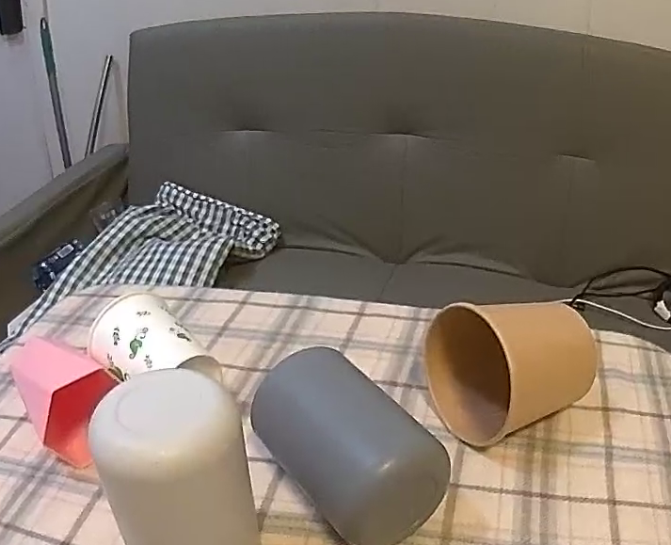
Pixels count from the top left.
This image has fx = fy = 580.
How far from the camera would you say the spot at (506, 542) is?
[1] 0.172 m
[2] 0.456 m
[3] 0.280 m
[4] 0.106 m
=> [3] 0.280 m
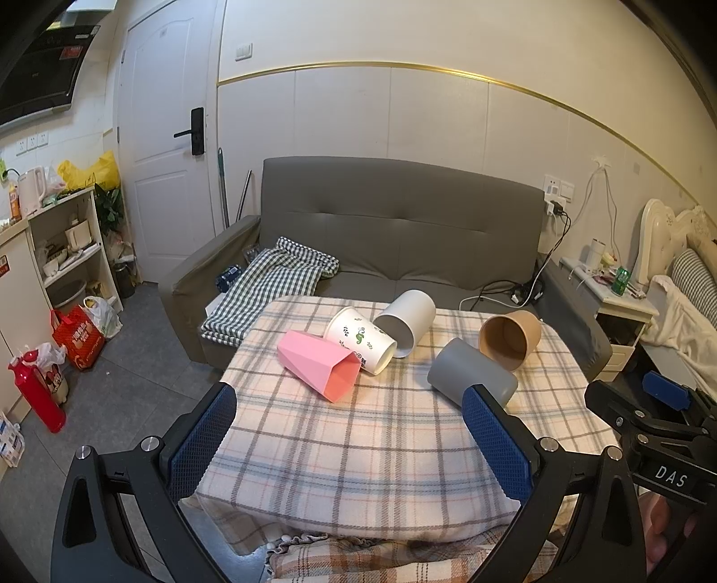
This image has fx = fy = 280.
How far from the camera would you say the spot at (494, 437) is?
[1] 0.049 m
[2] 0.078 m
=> [2] 0.078 m
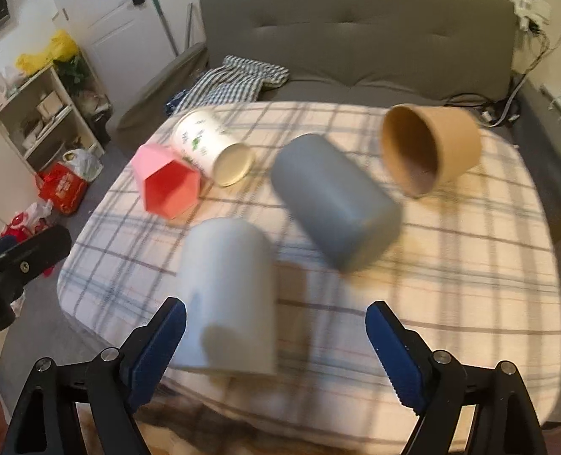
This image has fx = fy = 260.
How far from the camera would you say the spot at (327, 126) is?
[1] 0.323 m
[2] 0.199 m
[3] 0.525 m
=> [1] 0.323 m
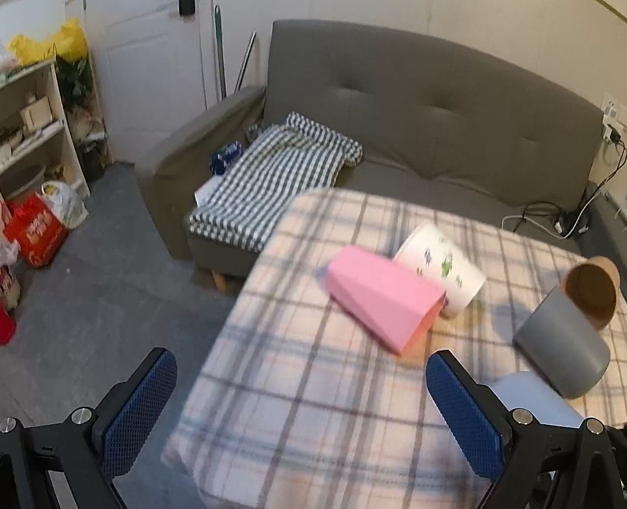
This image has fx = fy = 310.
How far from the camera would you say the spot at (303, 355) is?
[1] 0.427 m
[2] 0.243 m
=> [2] 0.243 m
